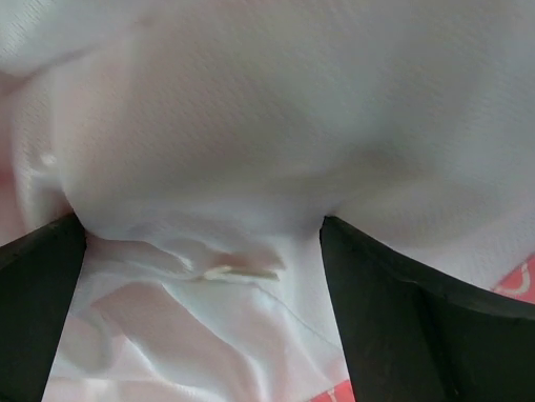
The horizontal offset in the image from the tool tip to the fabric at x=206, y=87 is 0.3 centimetres right.
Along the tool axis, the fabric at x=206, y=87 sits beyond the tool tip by 1.1 centimetres.
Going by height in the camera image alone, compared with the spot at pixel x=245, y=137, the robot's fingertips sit lower.
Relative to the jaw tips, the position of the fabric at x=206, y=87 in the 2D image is higher.
